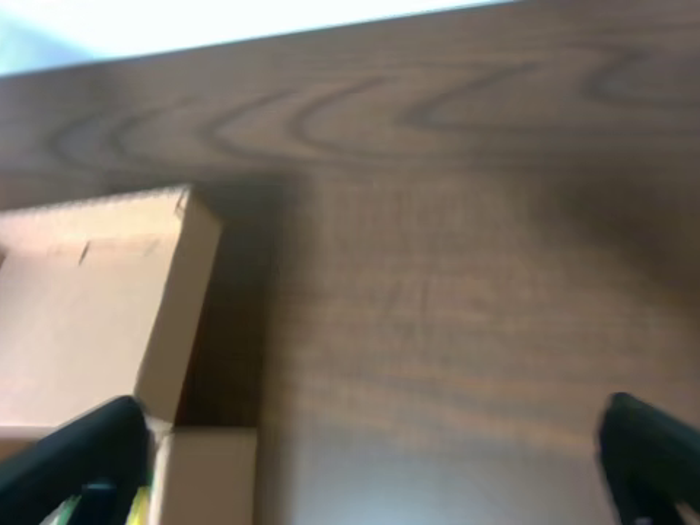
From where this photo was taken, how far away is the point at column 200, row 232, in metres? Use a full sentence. The distance between the lens and the point at column 200, row 232 is 0.297 metres.
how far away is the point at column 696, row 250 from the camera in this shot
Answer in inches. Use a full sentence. The point at column 696, row 250 has a depth from the camera of 11.1 inches.
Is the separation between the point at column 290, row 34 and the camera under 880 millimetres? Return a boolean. true
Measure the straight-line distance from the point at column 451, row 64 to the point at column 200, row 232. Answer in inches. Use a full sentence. The actual distance between the point at column 451, row 64 and the point at column 200, row 232 is close to 9.4 inches.
